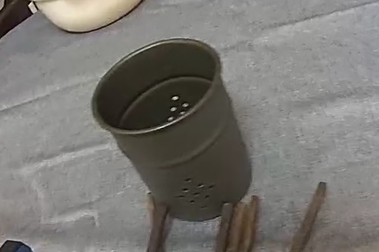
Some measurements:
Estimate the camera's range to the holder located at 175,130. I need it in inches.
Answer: Approx. 8.7 in.
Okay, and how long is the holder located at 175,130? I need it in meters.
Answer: Approx. 0.123 m.
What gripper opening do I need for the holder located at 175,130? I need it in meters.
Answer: Approx. 0.073 m.
